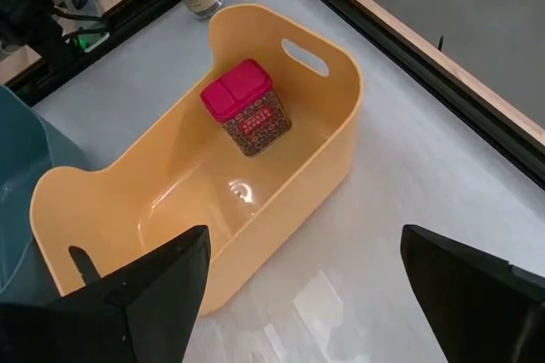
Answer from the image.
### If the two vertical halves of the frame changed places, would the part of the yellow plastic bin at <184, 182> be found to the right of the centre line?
yes

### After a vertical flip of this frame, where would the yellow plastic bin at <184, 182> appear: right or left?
left

